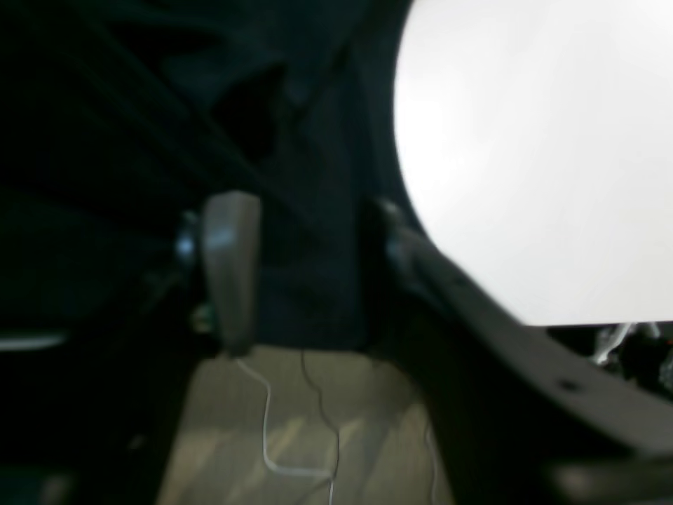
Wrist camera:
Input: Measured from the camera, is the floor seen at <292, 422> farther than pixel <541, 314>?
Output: yes
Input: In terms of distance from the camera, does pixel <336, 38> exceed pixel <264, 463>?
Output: no
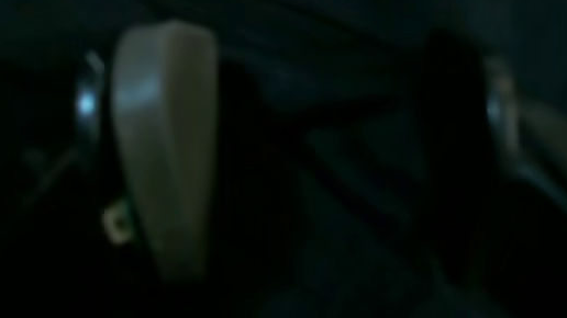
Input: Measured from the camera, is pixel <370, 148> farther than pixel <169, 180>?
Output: yes
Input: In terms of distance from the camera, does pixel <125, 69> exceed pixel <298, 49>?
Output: no
